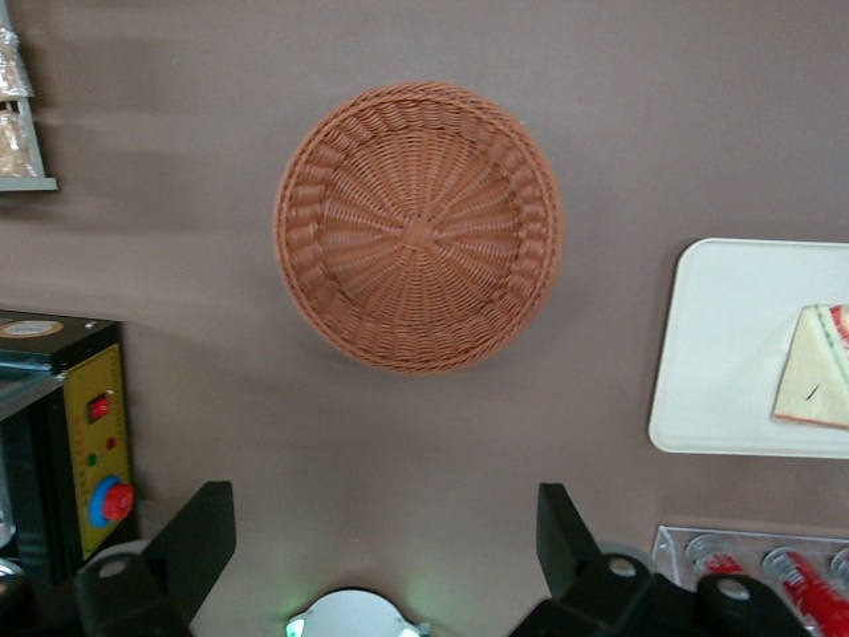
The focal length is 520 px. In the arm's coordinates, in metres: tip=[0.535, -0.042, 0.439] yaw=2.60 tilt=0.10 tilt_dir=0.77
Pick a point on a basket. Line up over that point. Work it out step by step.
Basket: at (418, 226)
Going straight down, the gripper lands at: (424, 274)
Gap right in the image ≈ -0.005 m
Gap up in the image ≈ 0.053 m
Image right, in the arm's axes = (cos(yaw), sin(yaw)) = (cos(2.60), sin(2.60)) = (-0.857, 0.516)
Image up, in the arm's axes = (-sin(yaw), cos(yaw)) = (-0.516, -0.857)
Move = gap right * image right + gap up * image up = -0.005 * (-0.857, 0.516) + 0.053 * (-0.516, -0.857) = (-0.023, -0.048) m
Target = tip + move = (0.535, -0.042) + (-0.023, -0.048) = (0.512, -0.090) m
Length of the move = sqrt((-0.023)^2 + (-0.048)^2) = 0.053 m
Lined up before the move (within 0.02 m)? 0.053 >= 0.02, so no
